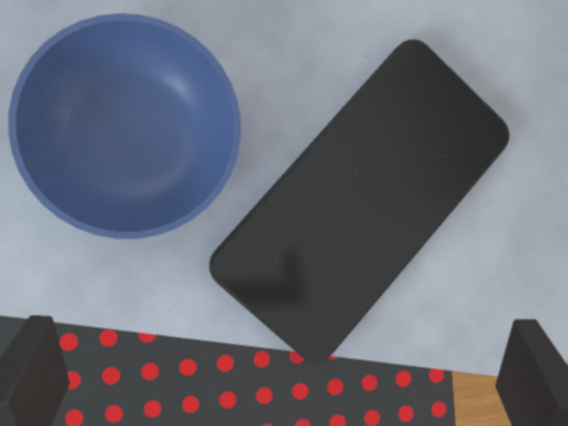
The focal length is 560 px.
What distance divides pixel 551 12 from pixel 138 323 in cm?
26.6

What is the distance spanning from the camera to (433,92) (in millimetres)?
279

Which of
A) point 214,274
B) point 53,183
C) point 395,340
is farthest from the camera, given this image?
point 395,340

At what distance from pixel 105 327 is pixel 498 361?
19.8 centimetres

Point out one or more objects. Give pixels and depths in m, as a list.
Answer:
- bowl (124, 125): 0.260 m
- phone (359, 201): 0.272 m

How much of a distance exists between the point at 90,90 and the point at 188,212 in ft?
0.245

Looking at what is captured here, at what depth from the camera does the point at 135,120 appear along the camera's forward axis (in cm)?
26.1

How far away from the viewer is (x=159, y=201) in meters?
0.256

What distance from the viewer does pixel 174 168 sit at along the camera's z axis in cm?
26.3

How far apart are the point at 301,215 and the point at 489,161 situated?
0.330 feet

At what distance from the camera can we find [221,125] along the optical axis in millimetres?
253

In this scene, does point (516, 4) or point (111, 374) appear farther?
point (516, 4)

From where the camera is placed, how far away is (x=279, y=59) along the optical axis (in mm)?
275

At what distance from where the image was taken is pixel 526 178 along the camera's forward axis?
0.967ft

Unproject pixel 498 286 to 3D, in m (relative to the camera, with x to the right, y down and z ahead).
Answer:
(0.112, 0.038, 0.292)

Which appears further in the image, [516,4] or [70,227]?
[516,4]

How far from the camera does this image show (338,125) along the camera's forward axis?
0.271 metres

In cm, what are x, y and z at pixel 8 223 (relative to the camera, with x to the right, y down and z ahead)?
(-12.6, 0.5, 25.6)
